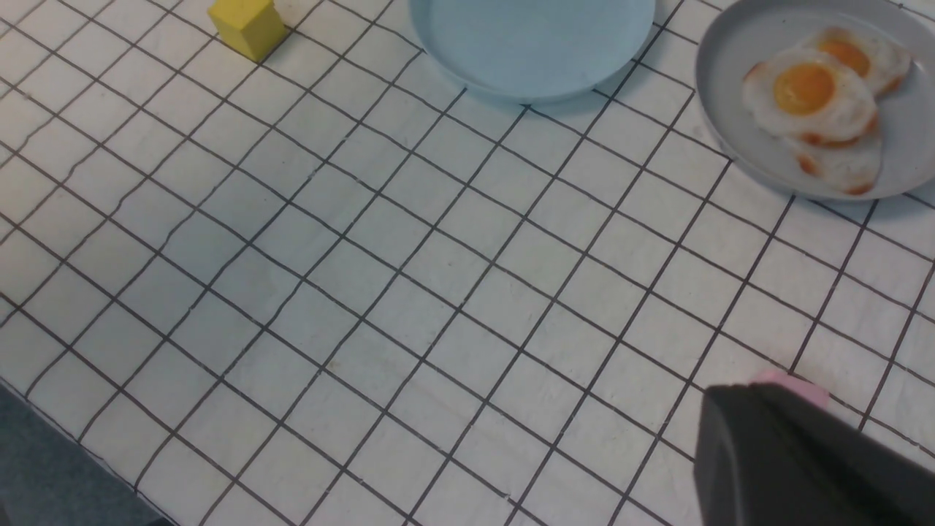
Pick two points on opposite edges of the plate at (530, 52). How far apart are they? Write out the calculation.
Real size ≈ 15.8 cm
Edge pixels: (426, 51), (637, 51)
Size in pixels = 637 - 426 = 211 px
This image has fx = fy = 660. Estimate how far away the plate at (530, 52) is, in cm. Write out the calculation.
Depth = focal length × real size / size in pixels = 660 × 15.8 / 211 = 49.4 cm
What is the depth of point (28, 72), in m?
0.515
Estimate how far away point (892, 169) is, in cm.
45.9
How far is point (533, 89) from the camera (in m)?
0.494
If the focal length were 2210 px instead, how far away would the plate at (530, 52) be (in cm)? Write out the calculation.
Depth = focal length × real size / size in pixels = 2210 × 15.8 / 211 = 165.5 cm
